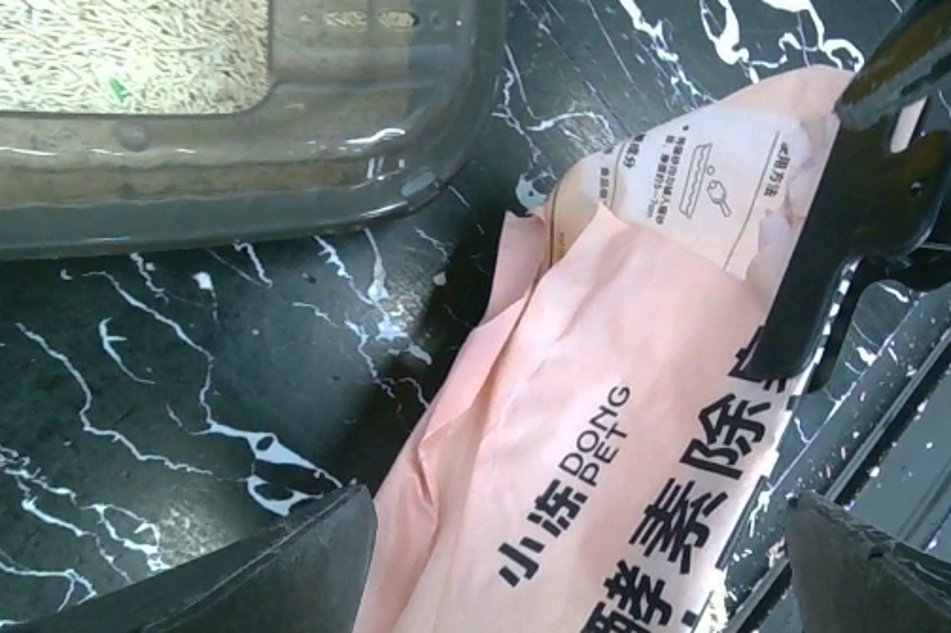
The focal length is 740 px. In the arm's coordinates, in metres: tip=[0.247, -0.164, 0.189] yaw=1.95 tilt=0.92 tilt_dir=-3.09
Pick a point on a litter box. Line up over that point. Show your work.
Litter box: at (377, 63)
Where the gripper would land: (472, 469)
Error right in the picture ≈ -0.029 m
Error up in the picture ≈ 0.120 m
Picture right, in the arm's axes = (cos(yaw), sin(yaw)) = (cos(1.95), sin(1.95)) = (-0.370, 0.929)
Picture up, in the arm's axes = (-sin(yaw), cos(yaw)) = (-0.929, -0.370)
Move = error right · picture right + error up · picture up = -0.029 · (-0.370, 0.929) + 0.120 · (-0.929, -0.370) = (-0.101, -0.071) m
Target = tip + move = (0.247, -0.164) + (-0.101, -0.071) = (0.146, -0.235) m
Distance to move = √((-0.101)² + (-0.071)²) = 0.123 m
Lined up to begin with (within 0.02 m)? 0.123 ≥ 0.02, so no
